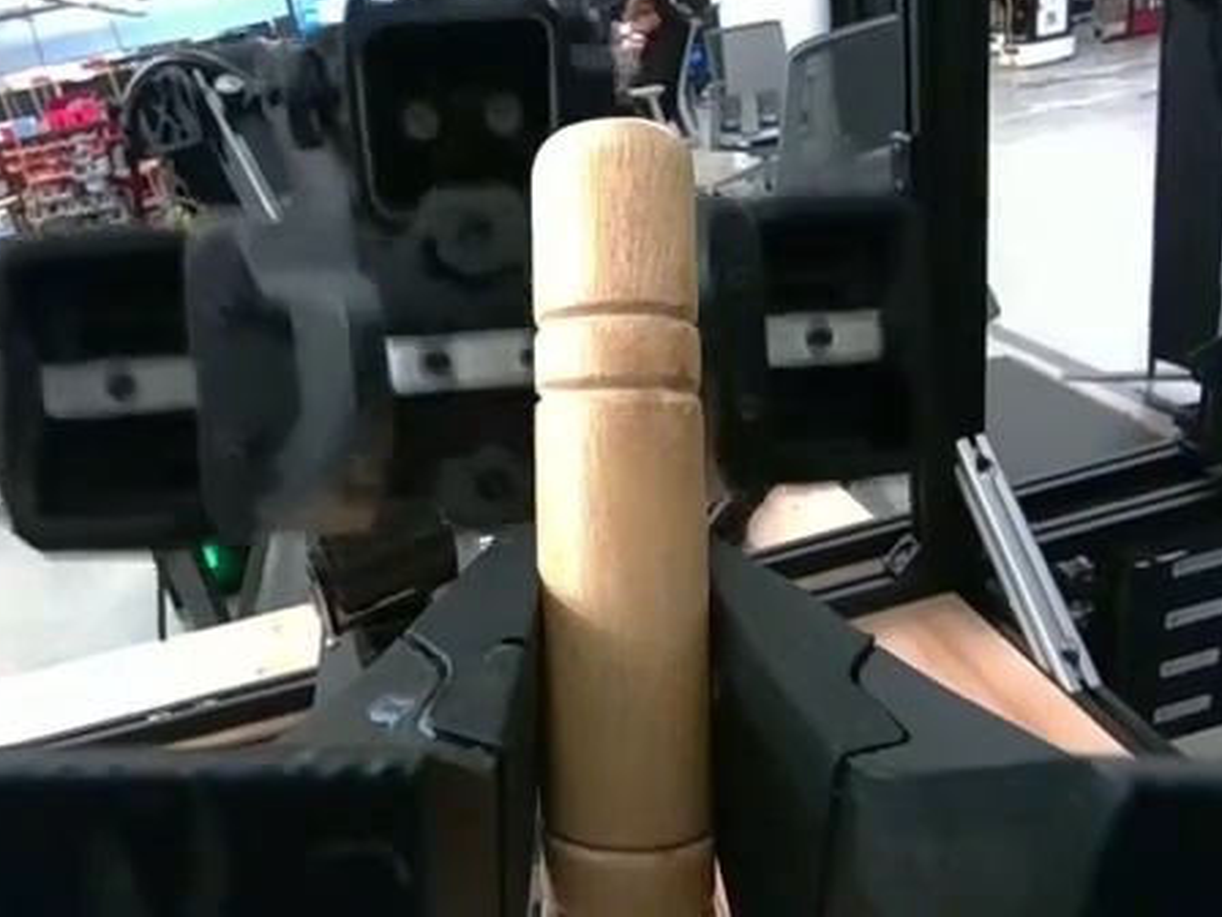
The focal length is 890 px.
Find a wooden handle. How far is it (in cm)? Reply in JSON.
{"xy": [620, 754], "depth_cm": 8.1}
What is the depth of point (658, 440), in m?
0.09
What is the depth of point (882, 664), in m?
0.07
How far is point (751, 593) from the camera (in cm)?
8.6
